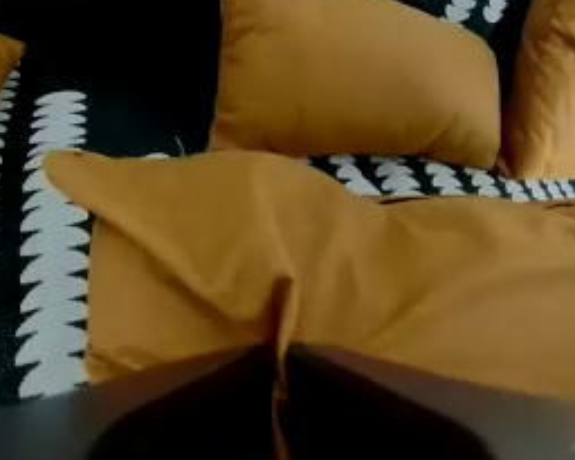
1. How much distance separates the camera from the point at (30, 288)? Use a full sentence.
From where the picture was taken, the point at (30, 288) is about 165 mm away.
2. Looking at this photo, what's the depth of the point at (52, 364)? Use a full sentence.
The distance from the camera to the point at (52, 364) is 152 mm.
3. Which one is more in the foreground, the point at (506, 113) or the point at (295, 131)? Use a full sentence.
Between the point at (506, 113) and the point at (295, 131), the one more in the foreground is the point at (295, 131).
4. Is the point at (513, 99) located more distant from the camera compared to the point at (364, 111)? Return a boolean.
True
5. The point at (25, 288) closer than 300 mm to the lens? Return a boolean.
True
6. dist the point at (513, 99) to the point at (30, 288)? Use a full sentence.
The estimated distance from the point at (30, 288) to the point at (513, 99) is 535 mm.
